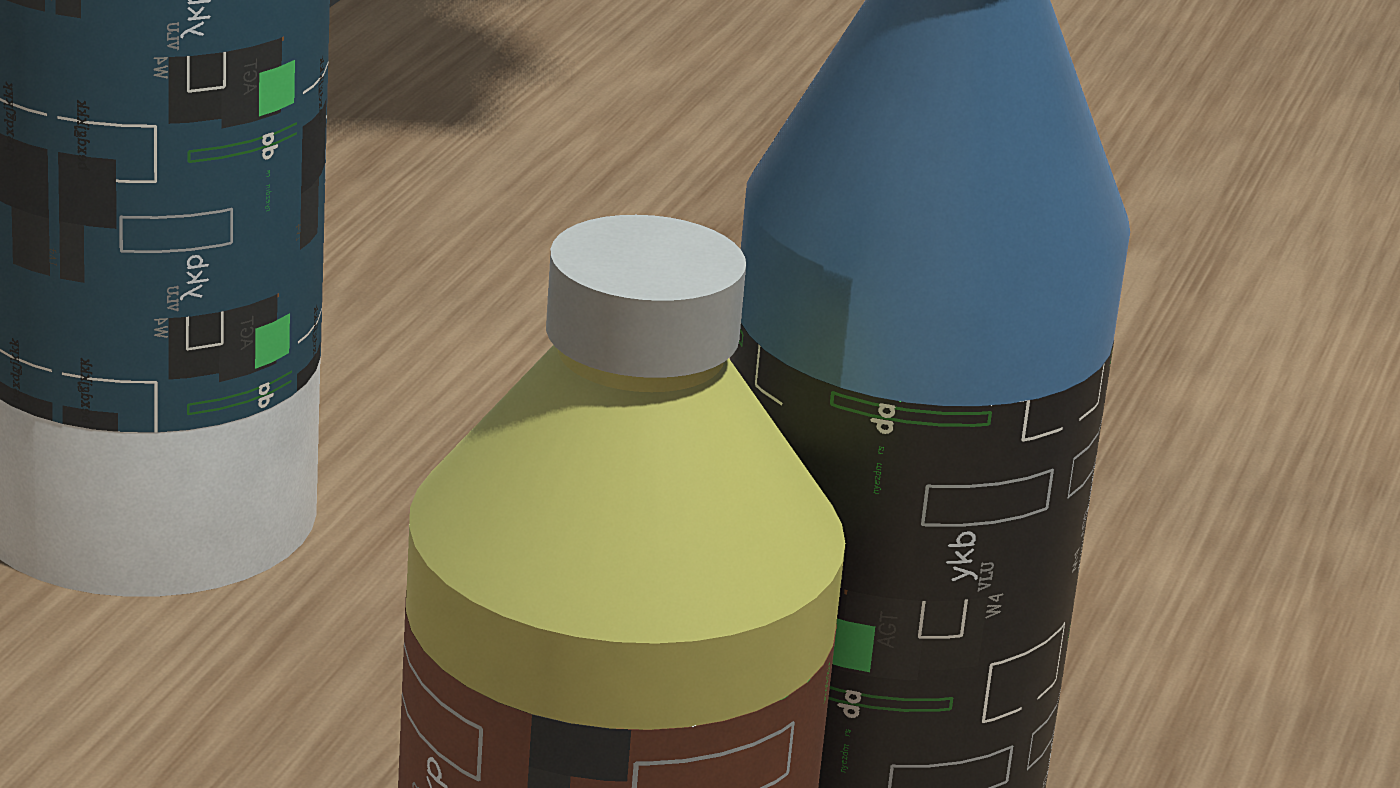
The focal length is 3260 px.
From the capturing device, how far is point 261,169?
66.1 cm

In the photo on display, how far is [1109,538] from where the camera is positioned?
0.75 m

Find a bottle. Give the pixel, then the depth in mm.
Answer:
[623,549], 492 mm

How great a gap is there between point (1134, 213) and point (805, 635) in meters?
0.42

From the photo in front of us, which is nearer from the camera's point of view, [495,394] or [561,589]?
[561,589]

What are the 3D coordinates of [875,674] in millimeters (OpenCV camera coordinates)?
(30, 48, 559)

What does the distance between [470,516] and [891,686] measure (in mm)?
94

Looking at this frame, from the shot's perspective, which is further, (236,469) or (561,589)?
(236,469)

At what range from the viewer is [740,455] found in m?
0.50

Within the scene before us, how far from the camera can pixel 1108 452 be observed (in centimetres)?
78.5

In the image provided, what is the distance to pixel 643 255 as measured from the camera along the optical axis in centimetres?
49.9

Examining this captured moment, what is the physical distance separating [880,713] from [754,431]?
7.8 cm

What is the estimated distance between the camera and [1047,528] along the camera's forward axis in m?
0.56

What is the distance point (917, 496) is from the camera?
0.54m

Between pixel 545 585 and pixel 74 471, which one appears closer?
pixel 545 585

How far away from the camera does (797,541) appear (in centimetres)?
50.7

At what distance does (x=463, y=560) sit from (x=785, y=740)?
59 mm

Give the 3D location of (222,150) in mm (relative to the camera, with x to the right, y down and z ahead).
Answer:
(-95, -49, 652)
